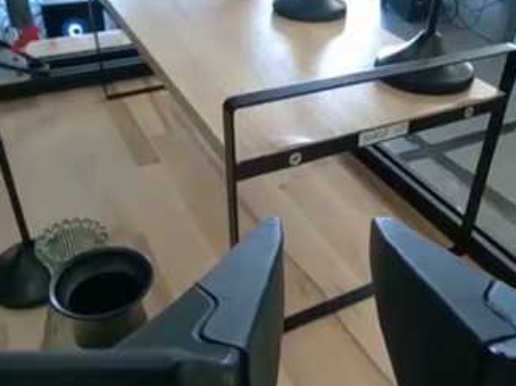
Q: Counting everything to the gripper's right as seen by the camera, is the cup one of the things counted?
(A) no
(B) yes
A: (A) no
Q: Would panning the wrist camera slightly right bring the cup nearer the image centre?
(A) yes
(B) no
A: (B) no
